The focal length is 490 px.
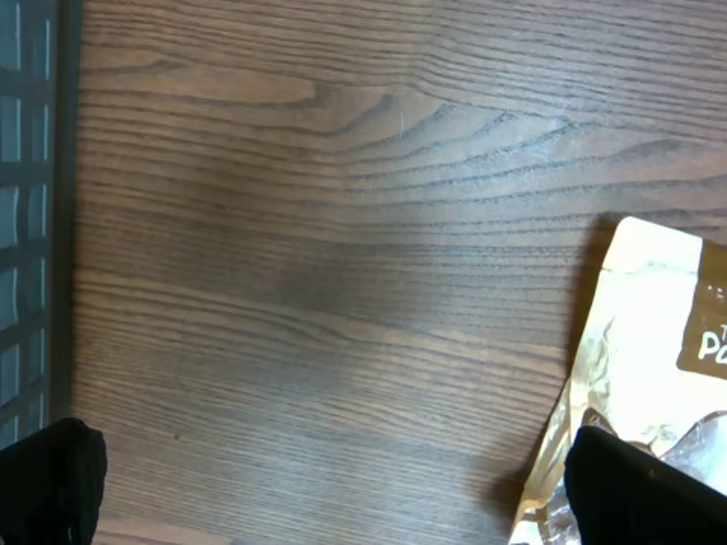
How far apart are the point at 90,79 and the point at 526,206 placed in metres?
0.246

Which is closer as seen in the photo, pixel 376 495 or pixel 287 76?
pixel 287 76

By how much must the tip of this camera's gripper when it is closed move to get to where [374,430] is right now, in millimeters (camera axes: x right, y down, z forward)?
(14, 61, 201)

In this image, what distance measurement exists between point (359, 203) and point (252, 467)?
17.7 centimetres

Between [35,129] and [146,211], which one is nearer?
[35,129]

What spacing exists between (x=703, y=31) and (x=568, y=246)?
0.119 metres

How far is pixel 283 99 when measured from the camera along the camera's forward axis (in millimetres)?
259

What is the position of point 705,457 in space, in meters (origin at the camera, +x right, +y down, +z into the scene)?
(0.174, 0.095, 0.262)

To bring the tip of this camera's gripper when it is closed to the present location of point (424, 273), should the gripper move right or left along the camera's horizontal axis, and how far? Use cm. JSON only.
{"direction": "right", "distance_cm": 4.1}

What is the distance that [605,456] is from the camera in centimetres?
8.6

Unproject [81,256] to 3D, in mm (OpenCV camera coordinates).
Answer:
(-167, -9, 278)

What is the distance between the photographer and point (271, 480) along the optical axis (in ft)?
0.999

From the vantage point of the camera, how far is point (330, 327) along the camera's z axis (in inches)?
11.16

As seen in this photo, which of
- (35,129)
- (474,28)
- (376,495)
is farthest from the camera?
(376,495)

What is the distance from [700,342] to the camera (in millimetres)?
246

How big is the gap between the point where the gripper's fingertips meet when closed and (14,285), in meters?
0.190

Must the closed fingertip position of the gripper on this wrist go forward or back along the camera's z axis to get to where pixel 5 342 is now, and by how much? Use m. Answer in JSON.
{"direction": "forward", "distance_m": 0.111}

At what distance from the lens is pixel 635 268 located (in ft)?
0.814

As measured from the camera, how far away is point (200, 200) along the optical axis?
10.63 inches

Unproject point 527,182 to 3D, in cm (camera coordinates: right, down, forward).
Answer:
(8.6, -4.7, 26.5)

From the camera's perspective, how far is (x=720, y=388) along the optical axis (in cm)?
25.1

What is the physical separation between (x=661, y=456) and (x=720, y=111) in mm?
176

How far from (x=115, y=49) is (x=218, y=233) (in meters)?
0.113

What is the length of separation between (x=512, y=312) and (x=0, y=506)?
25.2cm

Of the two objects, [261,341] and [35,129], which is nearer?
[35,129]

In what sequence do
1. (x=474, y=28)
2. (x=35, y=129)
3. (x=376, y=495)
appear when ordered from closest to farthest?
(x=35, y=129)
(x=474, y=28)
(x=376, y=495)

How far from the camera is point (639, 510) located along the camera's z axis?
77 mm
